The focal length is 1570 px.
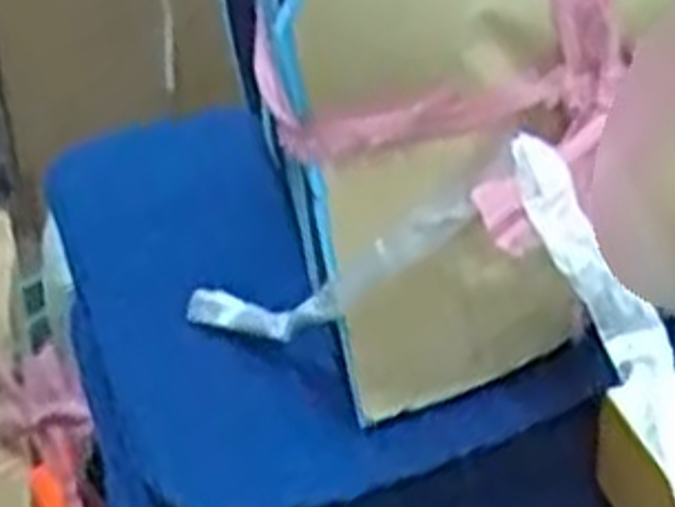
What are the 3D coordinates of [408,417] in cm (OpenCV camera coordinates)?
(2.1, 4.9, 47.4)

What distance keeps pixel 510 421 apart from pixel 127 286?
0.551 feet

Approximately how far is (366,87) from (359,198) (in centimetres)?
3.1

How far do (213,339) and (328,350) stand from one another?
0.060 m

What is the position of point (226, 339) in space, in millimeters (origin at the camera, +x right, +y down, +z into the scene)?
(-36, 28, 515)

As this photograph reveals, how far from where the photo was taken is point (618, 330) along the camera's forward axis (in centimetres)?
39.1

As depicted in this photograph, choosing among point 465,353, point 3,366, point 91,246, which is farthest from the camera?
point 3,366

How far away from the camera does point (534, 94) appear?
42.6 centimetres

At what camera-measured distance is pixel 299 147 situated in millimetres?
437

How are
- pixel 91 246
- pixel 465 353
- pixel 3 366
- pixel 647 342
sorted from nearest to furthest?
pixel 647 342 < pixel 465 353 < pixel 91 246 < pixel 3 366

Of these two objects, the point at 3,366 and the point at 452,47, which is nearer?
the point at 452,47

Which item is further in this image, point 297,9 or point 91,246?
point 91,246

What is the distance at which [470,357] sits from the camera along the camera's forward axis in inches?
18.31

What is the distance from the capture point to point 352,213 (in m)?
0.435

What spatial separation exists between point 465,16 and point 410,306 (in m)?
0.086

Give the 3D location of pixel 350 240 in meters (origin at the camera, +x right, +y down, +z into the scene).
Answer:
(0.004, -0.004, 0.438)

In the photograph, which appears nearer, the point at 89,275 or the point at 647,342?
the point at 647,342

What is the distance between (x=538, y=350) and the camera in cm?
47.9

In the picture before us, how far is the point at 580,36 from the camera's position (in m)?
0.423

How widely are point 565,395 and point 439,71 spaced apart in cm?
10.2

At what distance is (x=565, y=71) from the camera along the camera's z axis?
1.392 ft

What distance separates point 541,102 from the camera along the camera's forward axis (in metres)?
0.428

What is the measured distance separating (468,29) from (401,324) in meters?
0.089
